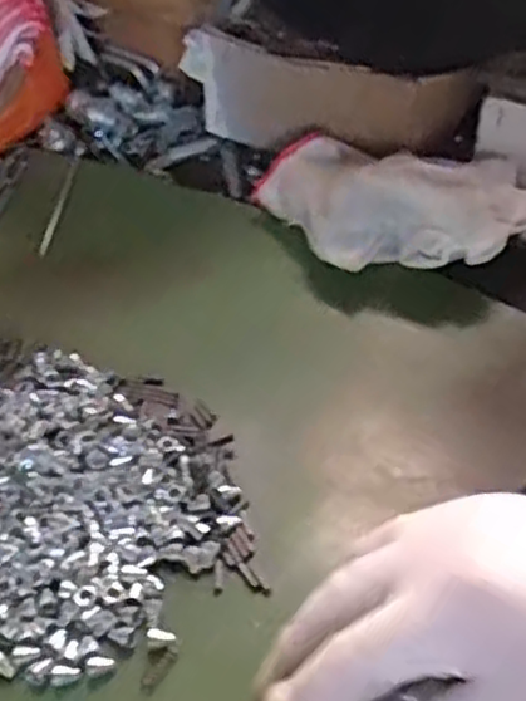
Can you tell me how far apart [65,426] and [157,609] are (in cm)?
9.8

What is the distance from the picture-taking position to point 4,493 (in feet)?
1.155

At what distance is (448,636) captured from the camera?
0.254 m

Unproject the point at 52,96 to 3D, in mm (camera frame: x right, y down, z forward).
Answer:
(-130, -155, 547)

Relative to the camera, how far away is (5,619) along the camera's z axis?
1.039 ft

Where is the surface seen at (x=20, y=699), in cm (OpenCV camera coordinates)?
(-8.6, 12.4, 30.0)

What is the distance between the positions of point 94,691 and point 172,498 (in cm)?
8.2

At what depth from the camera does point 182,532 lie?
0.342m

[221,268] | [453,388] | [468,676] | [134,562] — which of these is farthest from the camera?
[221,268]

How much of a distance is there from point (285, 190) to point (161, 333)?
98 millimetres

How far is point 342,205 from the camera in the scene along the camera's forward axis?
0.425m

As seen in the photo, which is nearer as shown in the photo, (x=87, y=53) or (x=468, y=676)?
(x=468, y=676)

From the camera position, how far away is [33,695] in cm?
30.1

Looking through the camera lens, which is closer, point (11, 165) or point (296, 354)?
point (296, 354)

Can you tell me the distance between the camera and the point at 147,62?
55.6cm

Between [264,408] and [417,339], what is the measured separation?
8.1 cm

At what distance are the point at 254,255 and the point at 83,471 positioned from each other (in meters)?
0.155

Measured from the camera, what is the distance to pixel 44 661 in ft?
1.004

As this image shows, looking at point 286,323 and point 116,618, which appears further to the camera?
point 286,323

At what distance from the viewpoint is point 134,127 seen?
1.789 ft

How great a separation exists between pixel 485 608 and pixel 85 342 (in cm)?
24.1

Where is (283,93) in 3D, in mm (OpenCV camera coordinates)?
(10, -134, 482)

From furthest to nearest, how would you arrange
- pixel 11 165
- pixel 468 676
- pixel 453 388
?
1. pixel 11 165
2. pixel 453 388
3. pixel 468 676
